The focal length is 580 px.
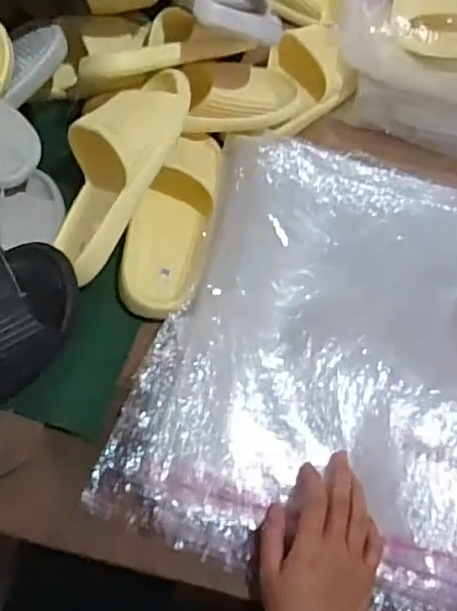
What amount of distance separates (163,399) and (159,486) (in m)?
0.074

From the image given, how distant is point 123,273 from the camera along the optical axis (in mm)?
570

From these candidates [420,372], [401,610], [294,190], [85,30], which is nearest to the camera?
[401,610]

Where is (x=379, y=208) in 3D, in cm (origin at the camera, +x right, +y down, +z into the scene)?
(15.8, -10.2, 61.1)

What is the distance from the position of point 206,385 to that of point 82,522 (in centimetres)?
15.7

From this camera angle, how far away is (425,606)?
0.477m

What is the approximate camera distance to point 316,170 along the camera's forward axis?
0.613m

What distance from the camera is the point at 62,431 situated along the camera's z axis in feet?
1.723

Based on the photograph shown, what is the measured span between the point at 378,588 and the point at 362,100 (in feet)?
1.728

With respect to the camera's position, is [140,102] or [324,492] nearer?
[324,492]

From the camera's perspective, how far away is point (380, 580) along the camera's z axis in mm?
490

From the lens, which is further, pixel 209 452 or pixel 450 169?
pixel 450 169

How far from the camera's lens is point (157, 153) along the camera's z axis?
542mm

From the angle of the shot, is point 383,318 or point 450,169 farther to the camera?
point 450,169

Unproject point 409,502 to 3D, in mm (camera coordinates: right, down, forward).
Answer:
(151, 164, 498)

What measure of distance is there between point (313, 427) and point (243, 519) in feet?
0.326

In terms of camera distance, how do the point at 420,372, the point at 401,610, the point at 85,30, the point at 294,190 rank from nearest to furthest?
1. the point at 401,610
2. the point at 420,372
3. the point at 294,190
4. the point at 85,30

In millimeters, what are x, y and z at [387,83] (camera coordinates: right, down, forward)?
(192, -270, 699)

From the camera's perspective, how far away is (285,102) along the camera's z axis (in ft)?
2.166

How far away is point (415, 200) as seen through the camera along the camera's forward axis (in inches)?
24.40

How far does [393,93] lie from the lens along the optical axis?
2.282ft

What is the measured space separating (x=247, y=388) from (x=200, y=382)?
0.158 feet

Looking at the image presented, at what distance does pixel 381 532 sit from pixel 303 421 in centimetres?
10.8
